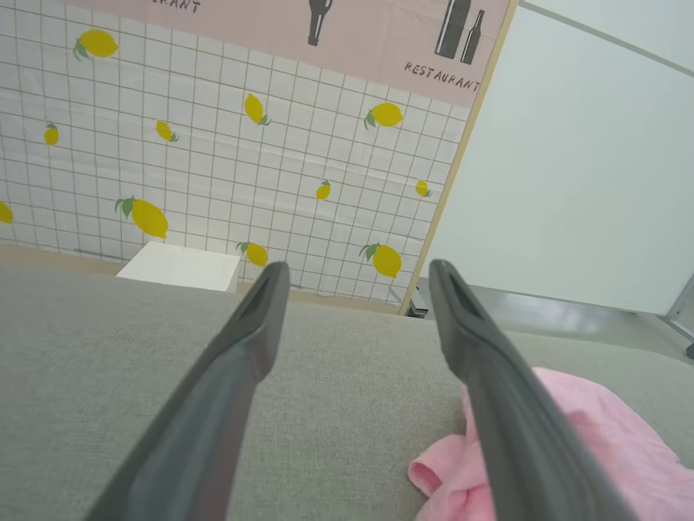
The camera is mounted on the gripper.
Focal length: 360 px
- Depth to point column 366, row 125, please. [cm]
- 76.5 centimeters
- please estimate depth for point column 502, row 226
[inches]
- 42.5 inches
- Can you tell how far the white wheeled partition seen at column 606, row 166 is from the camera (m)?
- 1.017 meters
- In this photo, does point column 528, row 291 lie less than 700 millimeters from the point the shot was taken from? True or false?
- False
